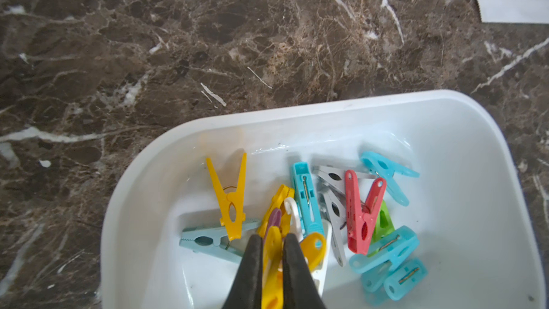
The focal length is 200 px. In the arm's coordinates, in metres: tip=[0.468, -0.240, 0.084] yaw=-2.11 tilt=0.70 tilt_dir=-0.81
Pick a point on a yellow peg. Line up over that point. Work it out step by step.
Yellow peg: at (271, 279)
Spot straight below the gripper: (268, 241)
Error right in the image ≈ 0.000 m
Error up in the image ≈ -0.014 m
Image right, in the arm's axes = (cos(yaw), sin(yaw)) = (cos(-2.11), sin(-2.11)) = (-0.513, -0.858)
Image up, in the arm's axes = (-sin(yaw), cos(yaw)) = (0.858, -0.513)
Move = error right × image right + error up × image up = 0.000 × (-0.513, -0.858) + (-0.014) × (0.858, -0.513) = (-0.012, 0.007) m
New position = tip + move = (0.468, -0.240) + (-0.012, 0.007) = (0.456, -0.233) m
Distance to move = √((-0.012)² + 0.007²) = 0.014 m
Lined up to begin with (within 0.02 m)? 0.014 < 0.02, so yes
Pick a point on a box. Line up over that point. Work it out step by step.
Box: at (298, 111)
Spot straight below the gripper: (268, 241)
Error right in the image ≈ 0.014 m
Error up in the image ≈ 0.062 m
Image right, in the arm's axes = (cos(yaw), sin(yaw)) = (cos(-2.11), sin(-2.11)) = (-0.513, -0.858)
Image up, in the arm's axes = (-sin(yaw), cos(yaw)) = (0.858, -0.513)
Move = error right × image right + error up × image up = 0.014 × (-0.513, -0.858) + 0.062 × (0.858, -0.513) = (0.046, -0.044) m
New position = tip + move = (0.468, -0.240) + (0.046, -0.044) = (0.514, -0.284) m
Distance to move = √(0.046² + (-0.044)²) = 0.064 m
Lined up to begin with (within 0.02 m)? 0.064 ≥ 0.02, so no
